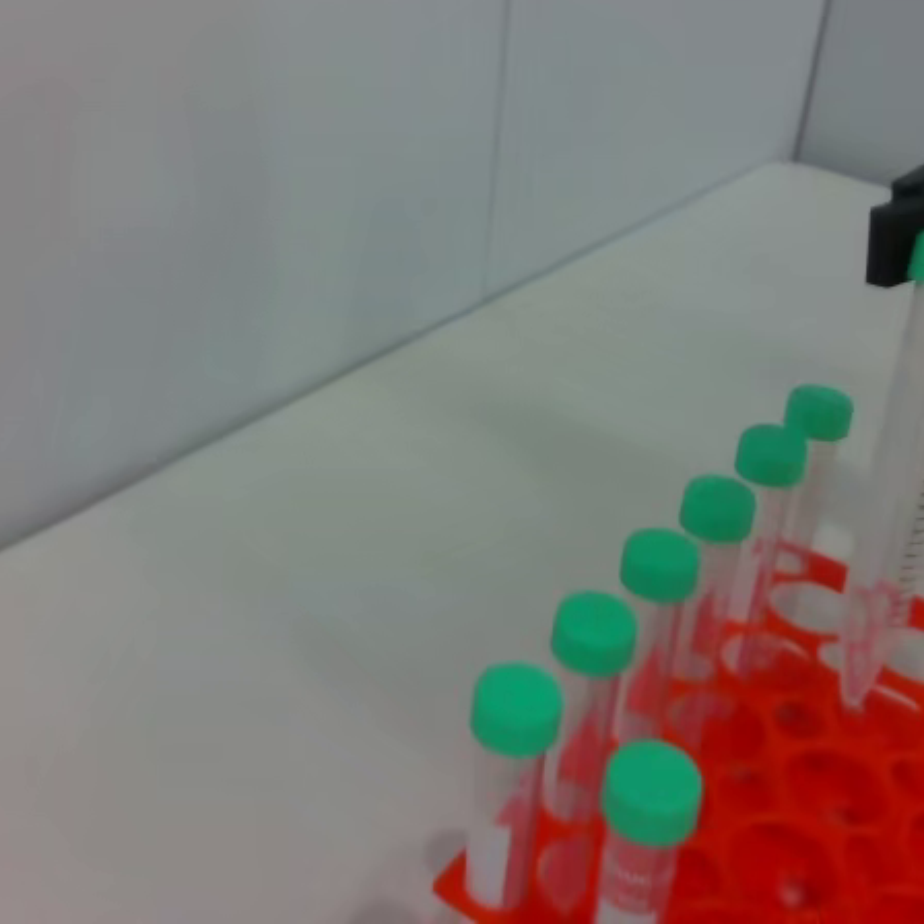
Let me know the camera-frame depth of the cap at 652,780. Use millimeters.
270
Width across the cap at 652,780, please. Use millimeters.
20
